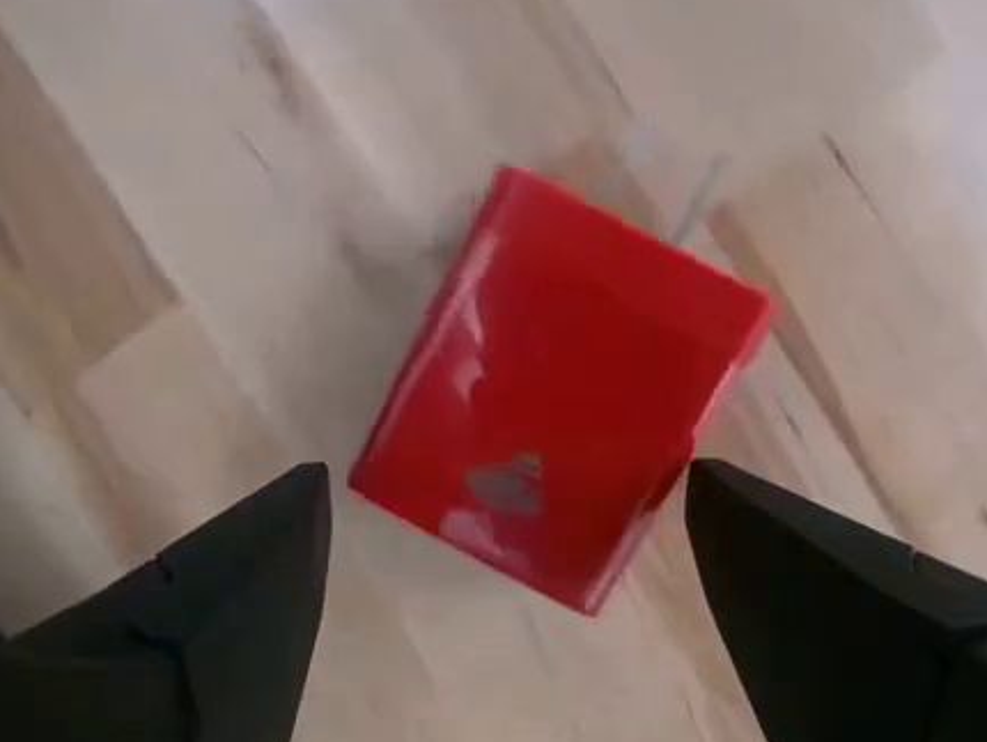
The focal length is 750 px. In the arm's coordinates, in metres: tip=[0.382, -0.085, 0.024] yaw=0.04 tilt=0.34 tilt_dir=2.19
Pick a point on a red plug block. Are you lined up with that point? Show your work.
Red plug block: at (588, 338)
Spot straight below the gripper: (525, 487)
Gap right in the picture ≈ 0.009 m
Gap up in the picture ≈ 0.023 m
Picture right, in the arm's axes = (cos(yaw), sin(yaw)) = (cos(0.04), sin(0.04)) = (0.999, 0.040)
Picture up, in the arm's axes = (-sin(yaw), cos(yaw)) = (-0.040, 0.999)
Move = gap right × picture right + gap up × picture up = 0.009 × (0.999, 0.040) + 0.023 × (-0.040, 0.999) = (0.008, 0.023) m
Goal = tip + move = (0.382, -0.085) + (0.008, 0.023) = (0.390, -0.062) m
Distance to move = √(0.008² + 0.023²) = 0.024 m
Lined up (within 0.02 m)? 0.024 ≥ 0.02, so no
